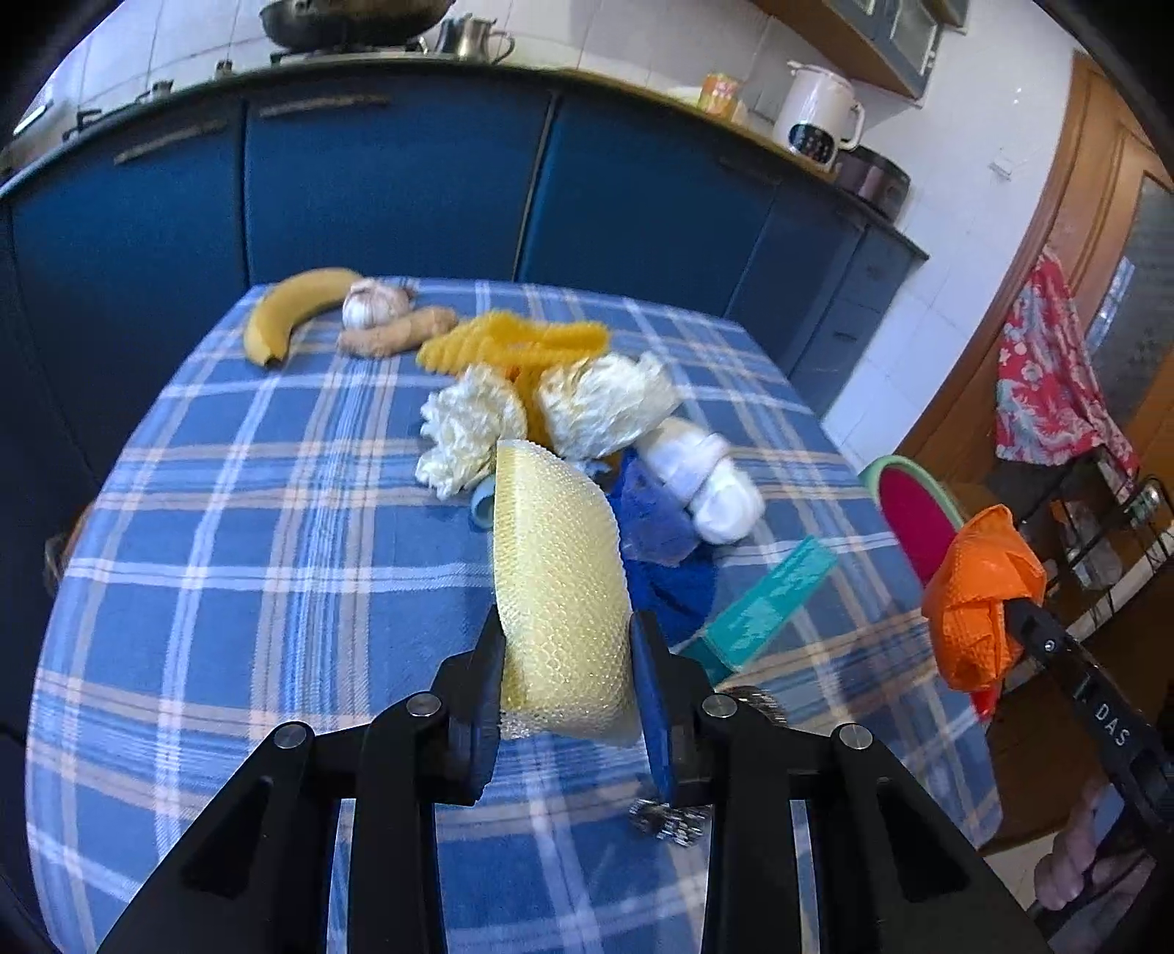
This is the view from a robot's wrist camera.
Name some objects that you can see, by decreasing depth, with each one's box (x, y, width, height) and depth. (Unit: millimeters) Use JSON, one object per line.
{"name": "ginger root", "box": [338, 306, 120, 52], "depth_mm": 292}
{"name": "garlic bulb", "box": [342, 278, 70, 51], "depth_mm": 291}
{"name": "banana", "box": [243, 268, 119, 100], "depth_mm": 254}
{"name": "rolled white cloth", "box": [635, 417, 130, 128], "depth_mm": 222}
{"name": "crumpled white paper", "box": [536, 352, 144, 109], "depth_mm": 208}
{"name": "crumpled white paper", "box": [415, 365, 112, 135], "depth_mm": 205}
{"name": "yellow cloth", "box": [417, 310, 192, 138], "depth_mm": 199}
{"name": "teal box", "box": [687, 536, 149, 136], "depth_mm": 151}

